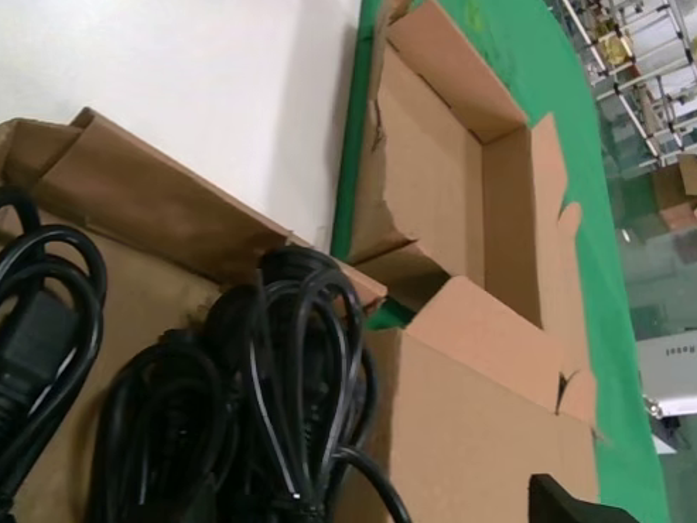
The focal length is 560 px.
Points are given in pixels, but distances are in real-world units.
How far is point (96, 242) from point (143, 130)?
0.07 m

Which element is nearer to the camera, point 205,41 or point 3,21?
point 3,21

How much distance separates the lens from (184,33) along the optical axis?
32.3 centimetres

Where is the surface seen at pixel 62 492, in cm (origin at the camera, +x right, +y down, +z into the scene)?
(-10.7, 8.7, 20.2)

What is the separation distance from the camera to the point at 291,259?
234 mm

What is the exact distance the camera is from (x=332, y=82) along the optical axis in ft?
1.38

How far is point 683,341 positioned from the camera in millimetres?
2269

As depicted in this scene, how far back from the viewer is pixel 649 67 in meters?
4.70

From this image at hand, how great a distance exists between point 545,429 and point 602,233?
1.674ft

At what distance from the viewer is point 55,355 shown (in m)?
0.19

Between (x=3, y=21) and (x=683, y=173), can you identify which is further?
(x=683, y=173)

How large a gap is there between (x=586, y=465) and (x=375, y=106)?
305 millimetres

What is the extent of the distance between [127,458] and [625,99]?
5.38m

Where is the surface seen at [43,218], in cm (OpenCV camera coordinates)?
(-12.5, -1.8, 22.2)

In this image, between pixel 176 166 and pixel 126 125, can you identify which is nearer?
pixel 176 166

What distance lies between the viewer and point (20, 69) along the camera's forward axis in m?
0.24

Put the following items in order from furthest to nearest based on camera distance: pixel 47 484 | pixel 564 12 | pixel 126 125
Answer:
pixel 564 12 > pixel 126 125 > pixel 47 484

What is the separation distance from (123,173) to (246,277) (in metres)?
0.09

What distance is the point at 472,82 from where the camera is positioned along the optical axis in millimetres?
516

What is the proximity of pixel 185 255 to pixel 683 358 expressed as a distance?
97.26 inches

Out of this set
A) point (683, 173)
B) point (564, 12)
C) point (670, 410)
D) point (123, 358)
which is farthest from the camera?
point (683, 173)

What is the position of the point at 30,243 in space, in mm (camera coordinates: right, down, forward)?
(-112, -6, 191)

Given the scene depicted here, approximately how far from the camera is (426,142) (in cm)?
49.1
